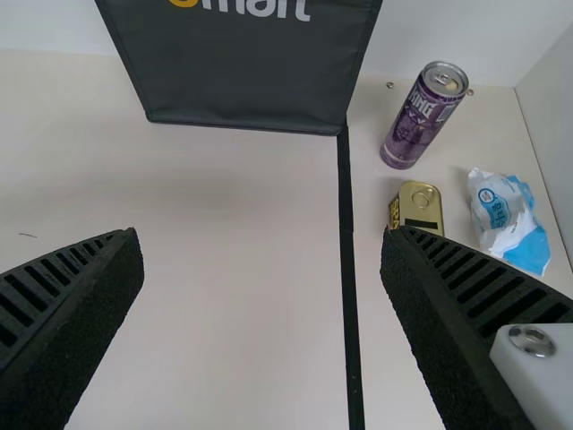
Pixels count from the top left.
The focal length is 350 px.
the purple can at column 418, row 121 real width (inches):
2
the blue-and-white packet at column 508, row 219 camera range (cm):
44
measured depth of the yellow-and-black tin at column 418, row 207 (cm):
45
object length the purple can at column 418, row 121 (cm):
16
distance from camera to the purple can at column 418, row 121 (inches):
17
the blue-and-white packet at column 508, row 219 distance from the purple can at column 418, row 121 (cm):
17
